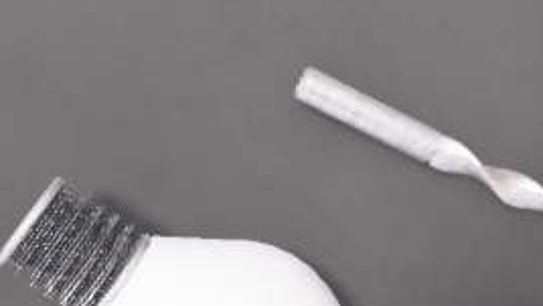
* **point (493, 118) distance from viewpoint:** 8 in
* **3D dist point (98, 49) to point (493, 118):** 4 in
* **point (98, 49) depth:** 8 in
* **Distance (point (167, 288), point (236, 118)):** 2 in
